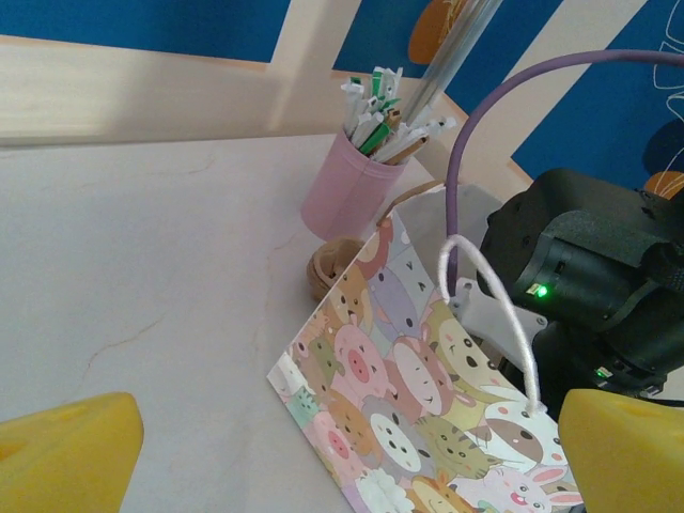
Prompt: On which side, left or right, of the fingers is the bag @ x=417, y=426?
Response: right

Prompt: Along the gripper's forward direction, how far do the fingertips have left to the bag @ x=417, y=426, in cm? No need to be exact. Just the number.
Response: 15

